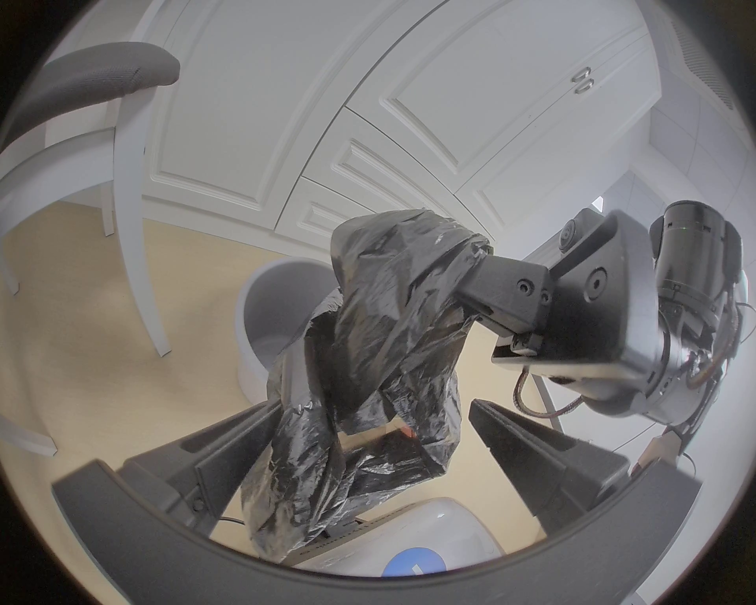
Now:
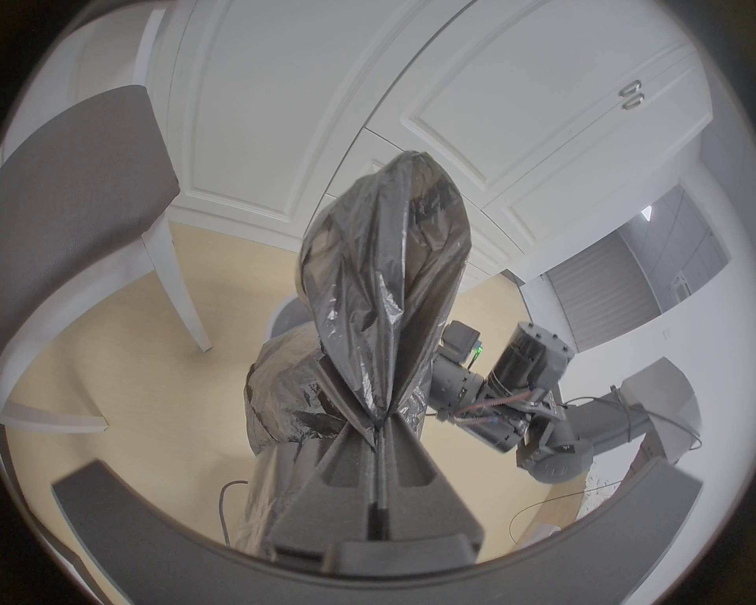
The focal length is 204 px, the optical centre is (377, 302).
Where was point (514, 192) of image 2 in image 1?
[483, 175]
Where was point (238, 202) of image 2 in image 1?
[205, 187]
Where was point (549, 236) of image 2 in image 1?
[516, 221]
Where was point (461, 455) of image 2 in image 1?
[467, 453]
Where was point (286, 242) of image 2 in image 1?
[254, 237]
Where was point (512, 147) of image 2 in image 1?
[480, 131]
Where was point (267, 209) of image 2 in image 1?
[236, 195]
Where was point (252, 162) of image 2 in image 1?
[225, 140]
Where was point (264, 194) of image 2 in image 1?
[234, 177]
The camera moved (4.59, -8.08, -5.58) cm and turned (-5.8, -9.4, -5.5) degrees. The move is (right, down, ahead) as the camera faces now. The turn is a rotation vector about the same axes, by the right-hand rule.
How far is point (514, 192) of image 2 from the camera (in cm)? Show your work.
Same point in image 1: (483, 175)
Lens distortion: too large to triangulate
Estimated depth: about 46.8 cm
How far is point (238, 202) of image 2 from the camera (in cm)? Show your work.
Same point in image 1: (205, 187)
Lens distortion: too large to triangulate
Estimated depth: about 43.2 cm
